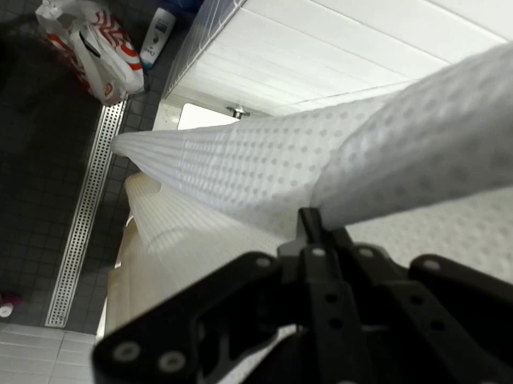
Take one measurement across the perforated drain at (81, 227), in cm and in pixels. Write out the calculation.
Physical size ≈ 83.6 cm
Endpoints: (56, 326), (113, 106)
Size in pixels = sqrt((113 - 56)^2 + (326 - 106)^2) = 227 px
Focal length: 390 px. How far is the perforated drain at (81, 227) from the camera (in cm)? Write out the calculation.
Depth = focal length * physical size / size in pixels = 390 * 83.6 / 227 = 143.6 cm
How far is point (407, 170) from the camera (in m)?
0.129
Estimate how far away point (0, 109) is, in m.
1.282
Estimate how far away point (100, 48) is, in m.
1.051
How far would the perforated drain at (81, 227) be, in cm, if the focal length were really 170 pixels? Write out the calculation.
Depth = focal length * physical size / size in pixels = 170 * 83.6 / 227 = 62.6 cm
